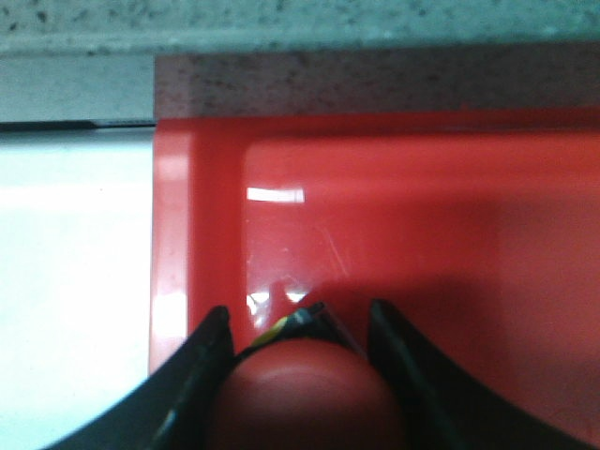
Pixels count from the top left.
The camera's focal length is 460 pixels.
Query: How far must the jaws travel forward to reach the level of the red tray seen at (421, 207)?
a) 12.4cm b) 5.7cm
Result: b) 5.7cm
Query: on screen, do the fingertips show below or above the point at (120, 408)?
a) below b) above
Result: b) above
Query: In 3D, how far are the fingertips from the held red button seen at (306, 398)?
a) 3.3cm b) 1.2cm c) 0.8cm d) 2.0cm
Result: a) 3.3cm
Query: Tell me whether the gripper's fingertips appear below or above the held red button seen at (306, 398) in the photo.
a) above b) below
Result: a) above
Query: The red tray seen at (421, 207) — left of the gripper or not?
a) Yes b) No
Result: b) No
